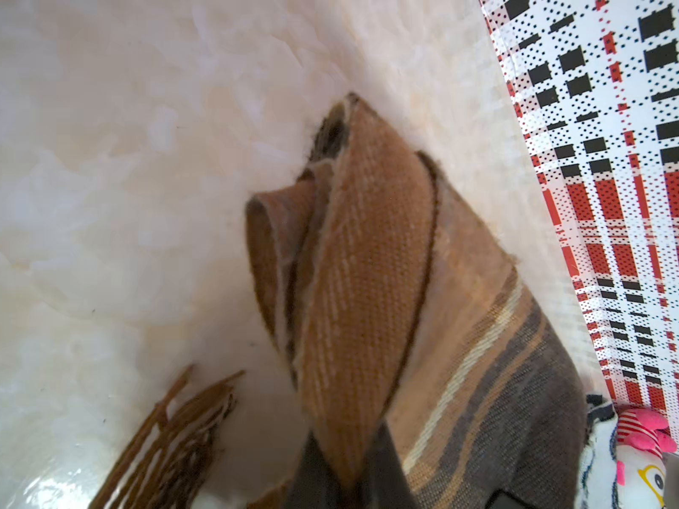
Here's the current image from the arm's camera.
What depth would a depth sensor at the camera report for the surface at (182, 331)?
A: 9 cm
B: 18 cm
B
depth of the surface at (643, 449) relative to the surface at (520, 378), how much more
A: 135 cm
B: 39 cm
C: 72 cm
B
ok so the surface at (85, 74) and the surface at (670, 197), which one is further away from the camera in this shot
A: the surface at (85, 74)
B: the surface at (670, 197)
B
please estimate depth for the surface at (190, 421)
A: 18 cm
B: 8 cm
A
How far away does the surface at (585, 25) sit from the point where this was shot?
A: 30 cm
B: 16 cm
A
